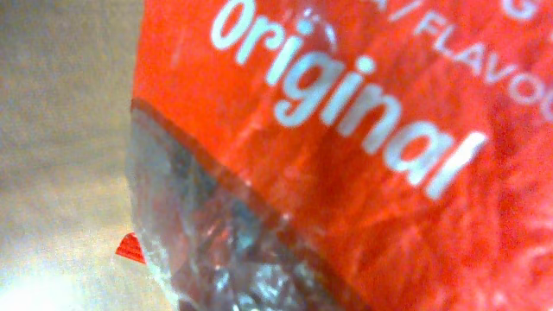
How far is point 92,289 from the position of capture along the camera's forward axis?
276 mm

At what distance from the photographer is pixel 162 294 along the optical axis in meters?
0.295

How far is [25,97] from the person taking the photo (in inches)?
10.03

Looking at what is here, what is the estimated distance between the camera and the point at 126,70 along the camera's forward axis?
0.915ft

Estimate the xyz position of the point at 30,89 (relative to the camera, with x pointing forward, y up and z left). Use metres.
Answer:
(0.256, 0.061, 0.227)

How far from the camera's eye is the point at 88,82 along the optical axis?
269mm

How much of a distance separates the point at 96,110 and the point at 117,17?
9.4 centimetres

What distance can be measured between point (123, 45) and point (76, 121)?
8.7cm

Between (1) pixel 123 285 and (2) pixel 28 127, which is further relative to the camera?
(1) pixel 123 285

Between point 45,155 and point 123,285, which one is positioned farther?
point 123,285

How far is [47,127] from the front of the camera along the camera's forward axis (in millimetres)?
260

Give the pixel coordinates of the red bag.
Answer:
(364,155)

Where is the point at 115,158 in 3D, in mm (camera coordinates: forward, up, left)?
(278, -3, 162)

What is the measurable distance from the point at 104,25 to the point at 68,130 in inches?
4.27

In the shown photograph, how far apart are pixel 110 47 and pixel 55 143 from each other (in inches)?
4.16

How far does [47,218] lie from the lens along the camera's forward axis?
0.861 ft

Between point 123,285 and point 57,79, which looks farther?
point 123,285

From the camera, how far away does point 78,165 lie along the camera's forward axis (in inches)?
10.58
